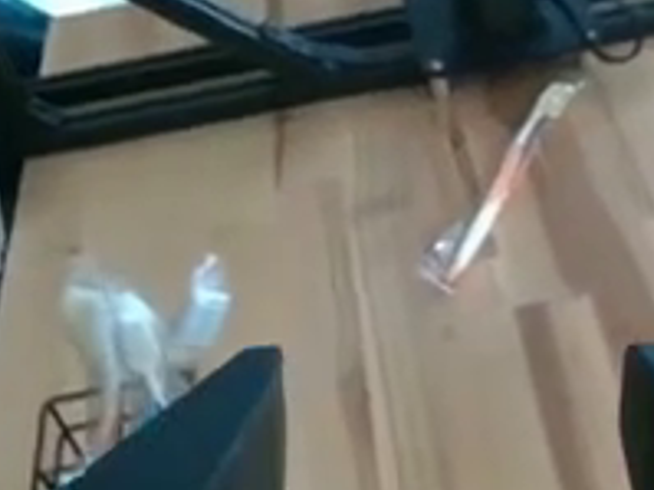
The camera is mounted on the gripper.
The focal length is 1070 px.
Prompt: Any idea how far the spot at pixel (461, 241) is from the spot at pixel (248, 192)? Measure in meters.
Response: 0.156 m

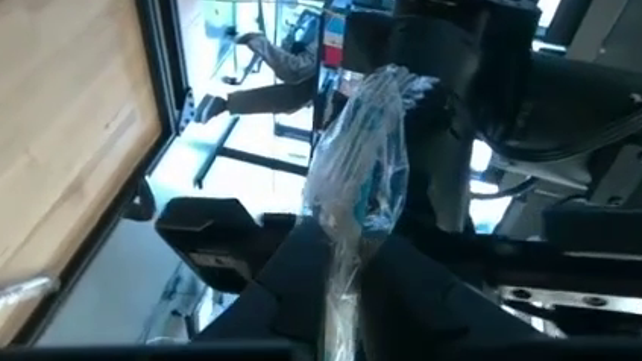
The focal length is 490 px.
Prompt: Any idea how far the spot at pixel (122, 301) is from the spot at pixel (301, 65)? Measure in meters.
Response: 1.728 m

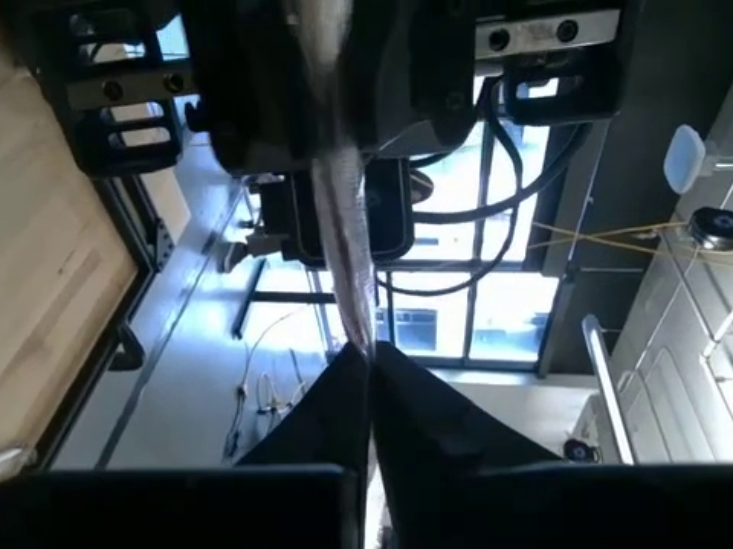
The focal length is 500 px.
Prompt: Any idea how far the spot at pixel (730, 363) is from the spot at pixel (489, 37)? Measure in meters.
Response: 3.752 m

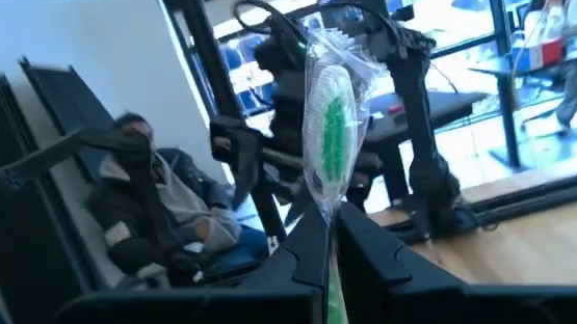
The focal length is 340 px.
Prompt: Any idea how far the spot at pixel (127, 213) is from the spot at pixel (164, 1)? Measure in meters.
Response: 2.650 m

